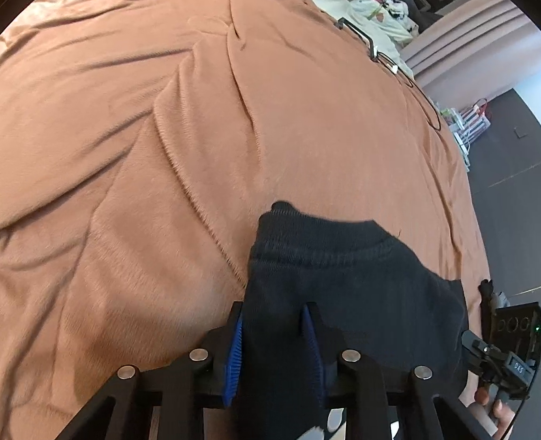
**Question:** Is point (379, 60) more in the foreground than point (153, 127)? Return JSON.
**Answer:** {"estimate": false}

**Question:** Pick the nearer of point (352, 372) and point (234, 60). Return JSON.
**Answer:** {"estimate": "point (352, 372)"}

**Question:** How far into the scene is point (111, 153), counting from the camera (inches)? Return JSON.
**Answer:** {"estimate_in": 4.3}

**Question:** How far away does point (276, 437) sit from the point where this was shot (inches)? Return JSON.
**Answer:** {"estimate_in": 3.0}

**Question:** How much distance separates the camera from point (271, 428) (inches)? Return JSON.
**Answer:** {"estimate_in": 3.0}

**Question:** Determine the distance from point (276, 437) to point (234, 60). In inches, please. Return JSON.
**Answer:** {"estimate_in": 10.4}

